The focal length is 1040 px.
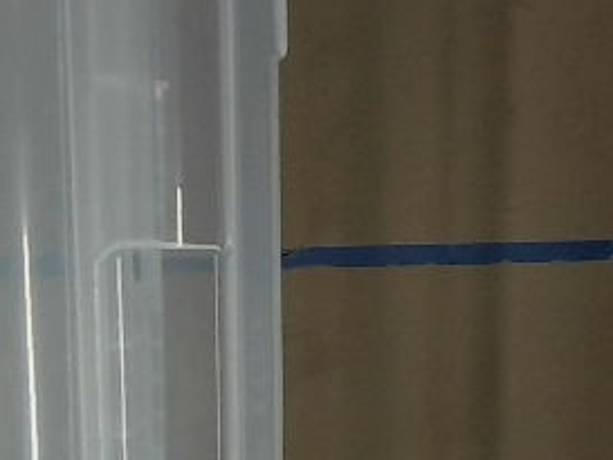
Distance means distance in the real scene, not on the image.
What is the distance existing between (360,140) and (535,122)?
82mm

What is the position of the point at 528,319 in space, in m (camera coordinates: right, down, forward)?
(0.107, 0.043, 0.498)

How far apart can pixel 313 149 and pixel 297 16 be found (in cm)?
6.0

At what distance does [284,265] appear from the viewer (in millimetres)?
490

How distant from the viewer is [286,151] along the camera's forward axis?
1.588 feet

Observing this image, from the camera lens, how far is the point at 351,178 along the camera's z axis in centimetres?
48.8

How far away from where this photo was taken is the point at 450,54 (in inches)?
19.10

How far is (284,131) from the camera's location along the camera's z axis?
0.483 meters

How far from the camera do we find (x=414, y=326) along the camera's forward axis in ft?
1.625

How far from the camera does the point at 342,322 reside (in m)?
0.493

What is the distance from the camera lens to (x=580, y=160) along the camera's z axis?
49.3cm

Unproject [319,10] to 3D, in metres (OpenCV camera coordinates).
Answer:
(0.006, -0.099, 0.480)

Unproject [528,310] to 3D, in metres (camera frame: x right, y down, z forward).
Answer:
(0.107, 0.039, 0.498)

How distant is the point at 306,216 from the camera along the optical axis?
488mm
